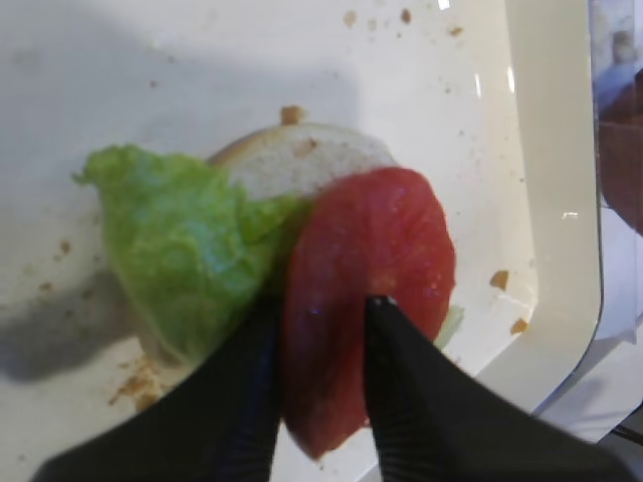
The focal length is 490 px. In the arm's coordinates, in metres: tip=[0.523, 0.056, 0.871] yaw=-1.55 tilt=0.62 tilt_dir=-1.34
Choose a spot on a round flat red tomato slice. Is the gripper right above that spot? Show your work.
Round flat red tomato slice: pixel (366, 285)
Spot straight below the gripper: (327, 331)
Error right in the picture ≈ 0.009 m
Error up in the picture ≈ 0.011 m
Picture right, in the arm's axes = (cos(yaw), sin(yaw)) = (cos(-1.55), sin(-1.55)) = (0.021, -1.000)
Picture up, in the arm's axes = (-sin(yaw), cos(yaw)) = (1.000, 0.021)
Move = error right · picture right + error up · picture up = 0.009 · (0.021, -1.000) + 0.011 · (1.000, 0.021) = (0.011, -0.009) m
New position = tip + move = (0.523, 0.056) + (0.011, -0.009) = (0.534, 0.047) m
Distance to move = √(0.011² + (-0.009)²) = 0.014 m
Lined up (within 0.02 m)? 0.014 < 0.02, so yes
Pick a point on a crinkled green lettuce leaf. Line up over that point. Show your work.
Crinkled green lettuce leaf: pixel (177, 245)
Spot straight below the gripper: (327, 331)
Error right in the picture ≈ -0.033 m
Error up in the picture ≈ 0.027 m
Picture right, in the arm's axes = (cos(yaw), sin(yaw)) = (cos(-1.55), sin(-1.55)) = (0.021, -1.000)
Picture up, in the arm's axes = (-sin(yaw), cos(yaw)) = (1.000, 0.021)
Move = error right · picture right + error up · picture up = -0.033 · (0.021, -1.000) + 0.027 · (1.000, 0.021) = (0.026, 0.034) m
New position = tip + move = (0.523, 0.056) + (0.026, 0.034) = (0.549, 0.090) m
Distance to move = √(0.026² + 0.034²) = 0.043 m
Lined up before the move (within 0.02 m)? 0.043 ≥ 0.02, so no
